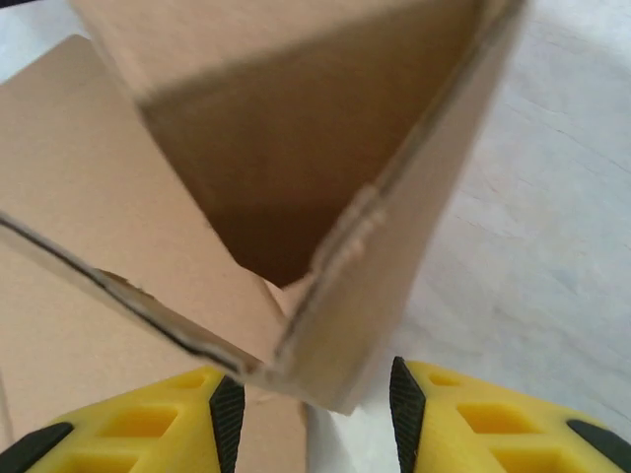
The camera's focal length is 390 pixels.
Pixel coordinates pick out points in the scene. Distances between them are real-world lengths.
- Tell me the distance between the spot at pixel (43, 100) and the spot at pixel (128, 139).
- 0.102 meters.
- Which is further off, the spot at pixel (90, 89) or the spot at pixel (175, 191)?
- The spot at pixel (90, 89).
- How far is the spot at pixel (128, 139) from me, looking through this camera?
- 0.270 meters.
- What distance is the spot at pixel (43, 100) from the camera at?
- 0.307 meters.
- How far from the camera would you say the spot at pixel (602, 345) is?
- 0.163 meters.
